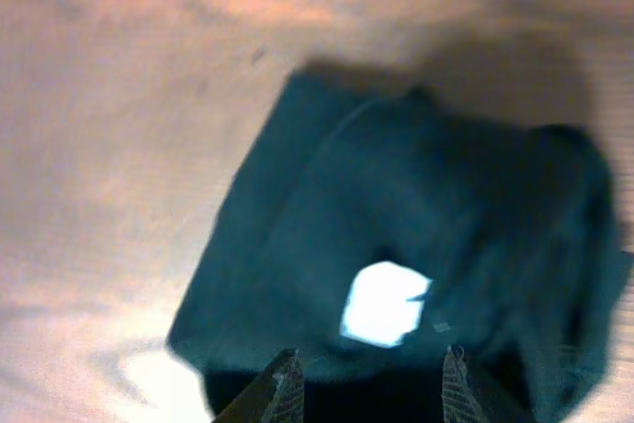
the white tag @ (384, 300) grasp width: 3 cm.
